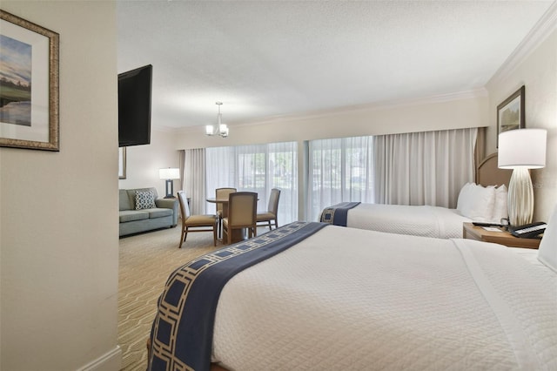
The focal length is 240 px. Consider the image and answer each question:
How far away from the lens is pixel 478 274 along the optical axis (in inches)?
47.1

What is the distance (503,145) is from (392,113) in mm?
2440

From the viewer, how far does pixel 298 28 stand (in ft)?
7.14

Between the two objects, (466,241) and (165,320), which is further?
(466,241)

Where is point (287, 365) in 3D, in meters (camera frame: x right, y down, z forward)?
(0.03, 0.68, 0.92)

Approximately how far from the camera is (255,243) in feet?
5.92

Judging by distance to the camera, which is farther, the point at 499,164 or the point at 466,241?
the point at 499,164

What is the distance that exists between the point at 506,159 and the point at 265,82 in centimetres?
284

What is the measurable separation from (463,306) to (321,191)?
440 cm

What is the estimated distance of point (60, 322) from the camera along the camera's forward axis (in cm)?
130

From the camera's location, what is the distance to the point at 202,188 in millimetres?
6801

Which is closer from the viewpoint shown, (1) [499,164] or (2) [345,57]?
(1) [499,164]

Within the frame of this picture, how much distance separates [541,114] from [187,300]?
10.8 feet

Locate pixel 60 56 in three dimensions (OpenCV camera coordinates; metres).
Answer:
(-1.16, -0.69, 1.30)

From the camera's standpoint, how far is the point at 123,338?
186cm

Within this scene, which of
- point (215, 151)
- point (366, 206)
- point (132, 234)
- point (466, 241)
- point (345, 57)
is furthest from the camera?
point (215, 151)

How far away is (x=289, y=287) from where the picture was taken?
1104 mm

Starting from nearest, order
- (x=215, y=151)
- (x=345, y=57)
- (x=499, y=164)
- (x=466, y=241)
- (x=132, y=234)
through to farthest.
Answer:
(x=466, y=241) < (x=499, y=164) < (x=345, y=57) < (x=132, y=234) < (x=215, y=151)

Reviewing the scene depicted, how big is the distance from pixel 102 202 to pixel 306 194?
14.3 feet

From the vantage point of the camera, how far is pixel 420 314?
0.88 metres

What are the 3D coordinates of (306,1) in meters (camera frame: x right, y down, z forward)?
(0.21, -1.39, 1.85)

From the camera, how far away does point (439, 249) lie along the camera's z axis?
1.68 m

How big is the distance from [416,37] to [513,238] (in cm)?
197
